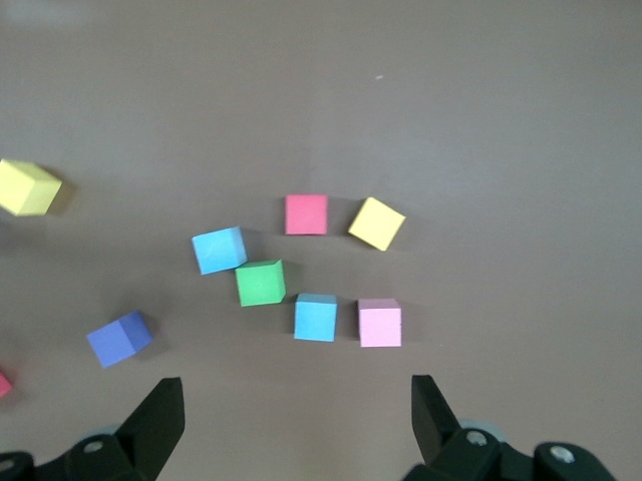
The red-pink cube seen at (306, 209) — how wide is it in reality?
=> I'd say 6.0 cm.
4.5 cm of clearance, enough for the blue block seen at (219, 250)?
=> nope
Is the breadth of the matte purple foam cube seen at (379, 315) smaller than 4.6 cm?
=> nope
How wide does the hand have to open to take the green block seen at (259, 280)?
=> 7.1 cm or so.
